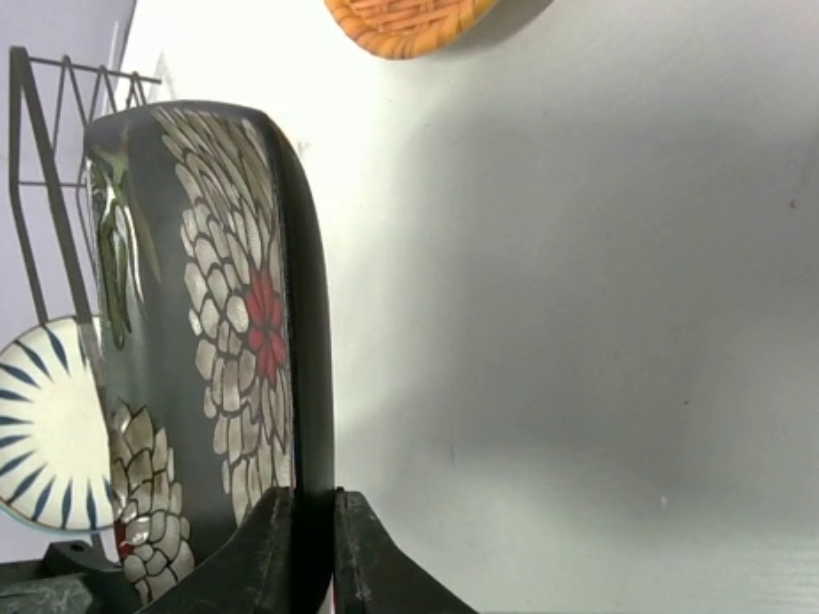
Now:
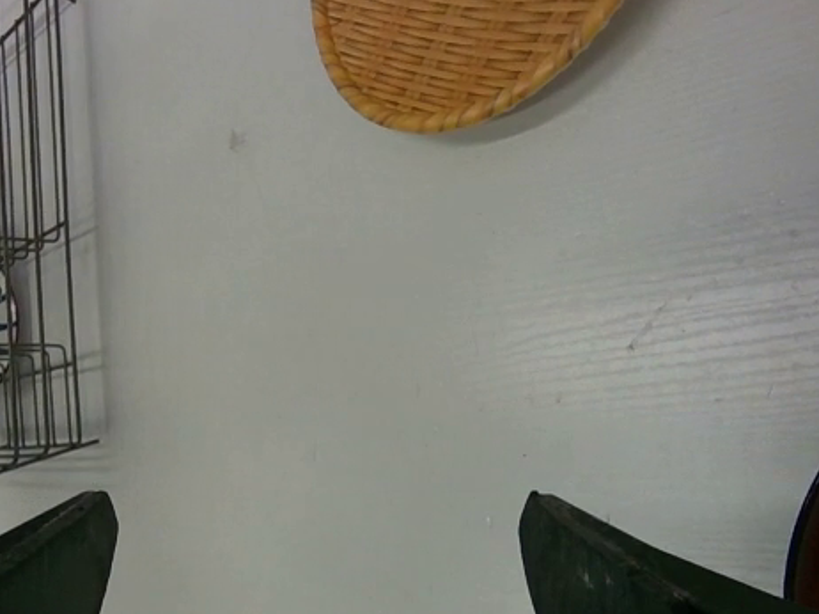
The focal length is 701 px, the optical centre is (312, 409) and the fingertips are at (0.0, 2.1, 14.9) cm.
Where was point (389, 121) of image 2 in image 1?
[408, 49]
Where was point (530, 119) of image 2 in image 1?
out of view
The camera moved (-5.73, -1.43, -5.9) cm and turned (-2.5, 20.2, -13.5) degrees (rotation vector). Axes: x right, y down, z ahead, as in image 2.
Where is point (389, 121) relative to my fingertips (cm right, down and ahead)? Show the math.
Same point in image 1: (408, 49)
Lens distortion: small
Without the rotation = (408, 49) rotated by (2.5, -20.2, 13.5) degrees = (247, 16)
Disparity in x = 247 - 389 = -142 px
Pixels from centre = 247 - 312 = -65 px
Depth = (focal length × move right - pixels from centre × move ahead) / disparity = (701 × (-5.73) - (-65) × (-5.9)) / (-142) = (-4016.73 - 383.5) / (-142) = -4400.23 / (-142) = 31.0 cm
Right of the camera = (x - centre x) × depth / focal length = (389 - 312) × 31.0 / 701 = 3.4 cm
Down from the camera = (y - centre y) × depth / focal length = (121 - 409) × 31.0 / 701 = -12.7 cm
Offset = (right, down, depth) - fingertips = (3.4, -12.7, 31.0) - (0.0, 2.1, 14.9) = (3.4, -14.8, 16.1) cm
Would closing now pinch that exact spot? no
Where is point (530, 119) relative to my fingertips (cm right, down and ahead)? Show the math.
Same point in image 1: out of view, so can't triangulate
Depth ≈ 29.0 cm
Right of the camera = (x - centre x) × depth / focal length = (530 - 312) × 29.0 / 701 = 9.0 cm
Down from the camera = (y - centre y) × depth / focal length = (119 - 409) × 29.0 / 701 = -12.0 cm
Offset = (right, down, depth) - fingertips = (9.0, -12.0, 29.0) - (0.0, 2.1, 14.9) = (9.0, -14.1, 14.1) cm
Would closing now pinch that exact spot? no
